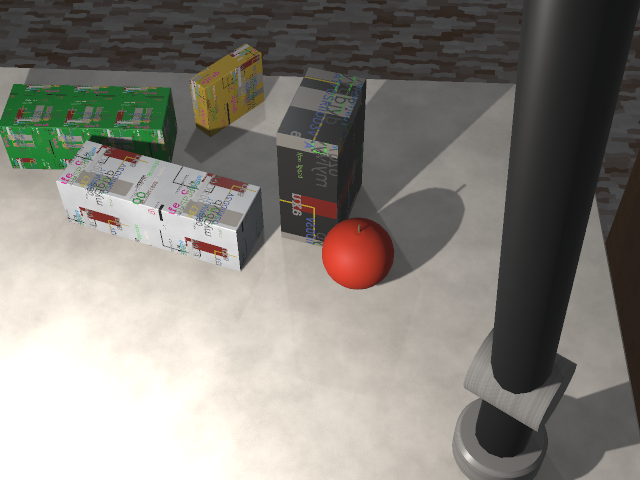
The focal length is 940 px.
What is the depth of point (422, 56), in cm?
238.3
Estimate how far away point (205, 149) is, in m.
1.12
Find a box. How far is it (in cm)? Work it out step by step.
Position in the image: (227, 89)
Opposite edges: (194, 111), (261, 68)
Span in the image = √((261 - 194)² + (111 - 68)²) = 80 px
True span ≈ 9.8 cm
Distance = focal length · true span / span in the image = 940 · 9.8 / 80 = 115.2 cm
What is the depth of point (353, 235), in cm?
94.8
